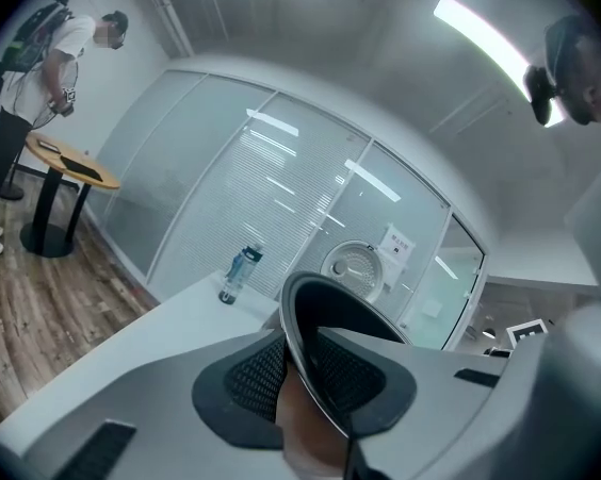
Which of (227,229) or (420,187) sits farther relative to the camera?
(420,187)

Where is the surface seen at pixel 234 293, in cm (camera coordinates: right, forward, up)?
(-25.4, 57.8, -20.5)

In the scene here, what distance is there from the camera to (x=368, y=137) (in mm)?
1345

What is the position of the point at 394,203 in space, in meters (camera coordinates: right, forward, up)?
(0.840, 1.313, 0.331)

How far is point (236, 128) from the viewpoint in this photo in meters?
1.281

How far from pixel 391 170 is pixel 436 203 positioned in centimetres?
58.8

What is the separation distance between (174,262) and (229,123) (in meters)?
1.363

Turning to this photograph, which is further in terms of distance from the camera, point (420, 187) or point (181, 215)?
point (420, 187)

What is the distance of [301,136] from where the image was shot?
1310 millimetres

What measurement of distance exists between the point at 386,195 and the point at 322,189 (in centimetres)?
58.1

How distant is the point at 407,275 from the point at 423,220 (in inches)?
21.36

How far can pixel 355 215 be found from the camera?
1282mm

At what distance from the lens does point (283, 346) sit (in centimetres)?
9.4

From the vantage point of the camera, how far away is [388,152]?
134.6 centimetres

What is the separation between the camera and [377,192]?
131.1cm

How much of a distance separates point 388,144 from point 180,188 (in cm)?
197.9

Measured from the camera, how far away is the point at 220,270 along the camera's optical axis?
2.672 ft

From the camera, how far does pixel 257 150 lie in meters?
1.276

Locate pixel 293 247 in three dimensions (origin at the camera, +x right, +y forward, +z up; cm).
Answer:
(-5.4, 123.3, -5.7)

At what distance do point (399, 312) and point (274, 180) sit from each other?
5.213 ft
